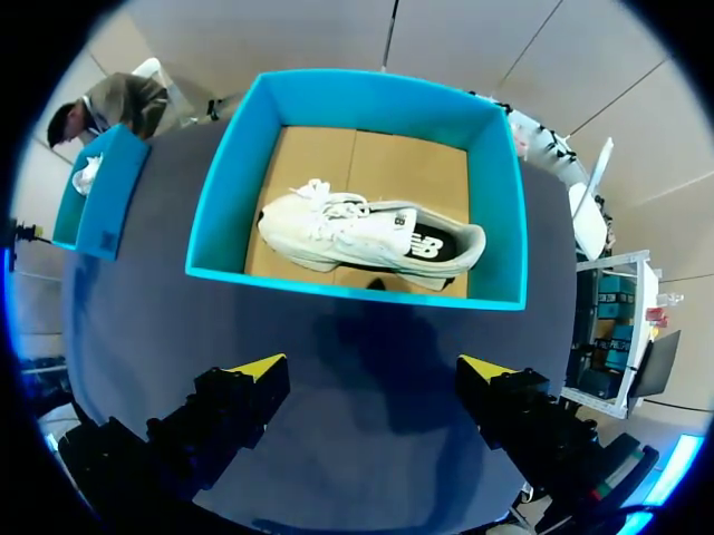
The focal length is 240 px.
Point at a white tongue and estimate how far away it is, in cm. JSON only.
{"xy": [391, 227], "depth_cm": 24.1}
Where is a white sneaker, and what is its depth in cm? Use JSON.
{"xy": [324, 229], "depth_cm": 25.7}
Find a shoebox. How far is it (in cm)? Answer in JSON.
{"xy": [368, 103], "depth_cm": 29.6}
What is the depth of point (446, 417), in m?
0.337
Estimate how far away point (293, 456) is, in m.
0.305
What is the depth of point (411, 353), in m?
0.343
